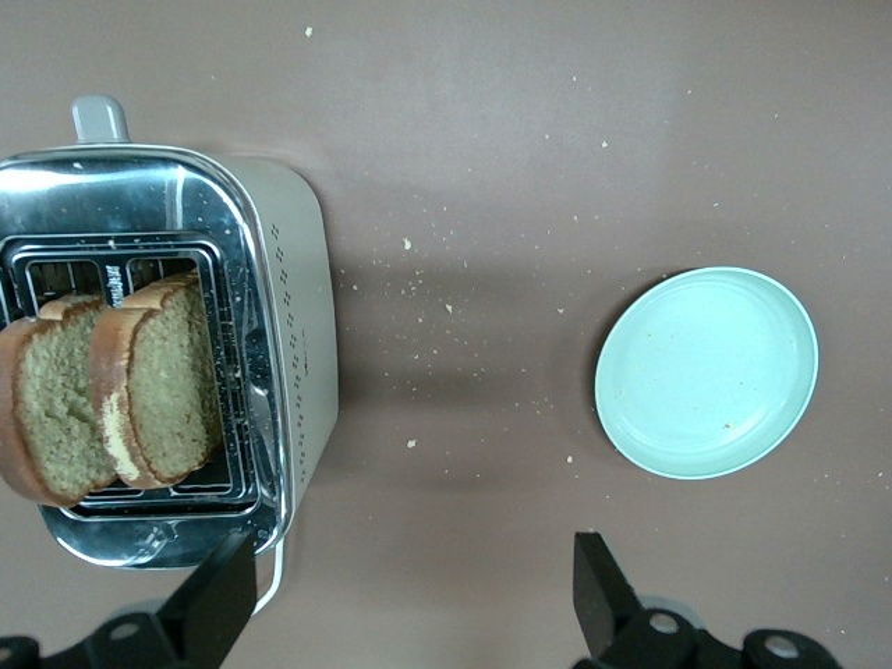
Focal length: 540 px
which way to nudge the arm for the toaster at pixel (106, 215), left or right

Left

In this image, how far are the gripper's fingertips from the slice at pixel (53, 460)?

21.7 cm

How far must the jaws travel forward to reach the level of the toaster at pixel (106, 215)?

11.5 cm

